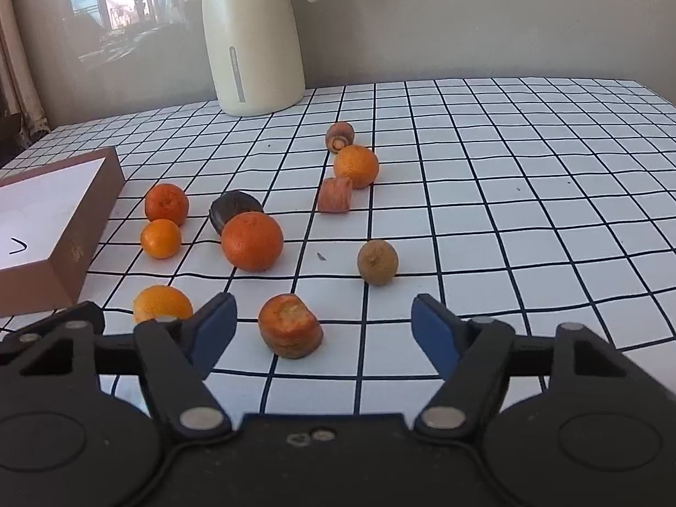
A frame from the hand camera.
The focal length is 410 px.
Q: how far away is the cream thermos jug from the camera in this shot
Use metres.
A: 0.508
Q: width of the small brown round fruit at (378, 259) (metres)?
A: 0.026
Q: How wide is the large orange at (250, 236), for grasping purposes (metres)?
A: 0.045
